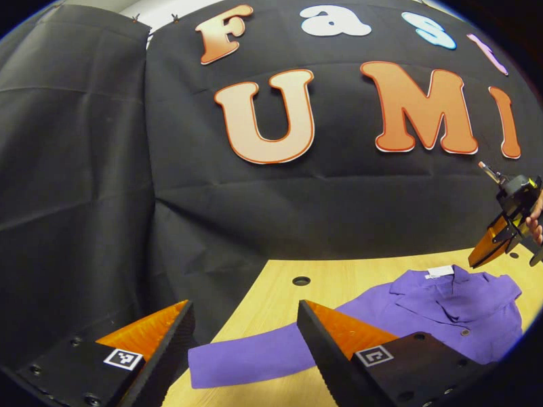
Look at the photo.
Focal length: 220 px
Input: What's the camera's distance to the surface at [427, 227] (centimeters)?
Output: About 62.2 cm
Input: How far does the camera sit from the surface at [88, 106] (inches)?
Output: About 17.3 in
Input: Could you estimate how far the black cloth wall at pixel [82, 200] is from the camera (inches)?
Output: About 18.0 in
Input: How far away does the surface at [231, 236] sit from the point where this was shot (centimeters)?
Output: About 82.8 cm
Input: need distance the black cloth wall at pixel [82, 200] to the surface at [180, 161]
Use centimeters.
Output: About 39.7 cm
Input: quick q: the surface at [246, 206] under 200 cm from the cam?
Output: Yes
